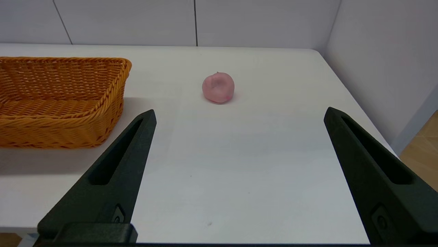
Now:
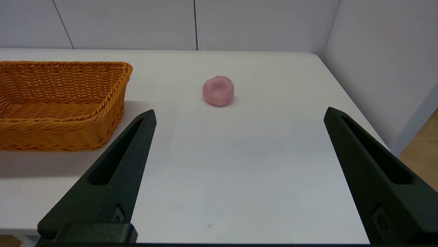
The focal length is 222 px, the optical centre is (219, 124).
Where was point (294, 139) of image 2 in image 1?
[294, 136]
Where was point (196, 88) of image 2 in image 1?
[195, 85]
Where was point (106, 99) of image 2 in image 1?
[105, 96]
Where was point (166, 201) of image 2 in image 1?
[165, 199]
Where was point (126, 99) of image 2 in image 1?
[125, 96]
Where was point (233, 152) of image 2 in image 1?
[233, 149]
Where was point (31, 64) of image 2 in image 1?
[29, 60]
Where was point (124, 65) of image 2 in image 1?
[122, 61]
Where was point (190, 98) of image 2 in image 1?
[190, 95]
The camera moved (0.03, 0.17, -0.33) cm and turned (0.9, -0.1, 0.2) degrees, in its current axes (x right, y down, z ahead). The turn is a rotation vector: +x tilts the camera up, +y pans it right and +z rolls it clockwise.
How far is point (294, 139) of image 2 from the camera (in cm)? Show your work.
Same point in image 1: (294, 136)
Lens distortion: small
Corrected for the turn = (294, 136) rotated by (-0.9, 0.1, -0.2) degrees = (295, 139)
Parallax in x = 295 - 294 = 1 px, too small to triangulate
Depth ≈ 38.6 cm
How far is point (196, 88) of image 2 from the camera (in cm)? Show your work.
Same point in image 1: (195, 85)
Lens distortion: small
Corrected for the turn = (195, 85) rotated by (-0.9, 0.1, -0.2) degrees = (195, 89)
Parallax in x = 195 - 196 = -1 px, too small to triangulate
Depth ≈ 51.7 cm
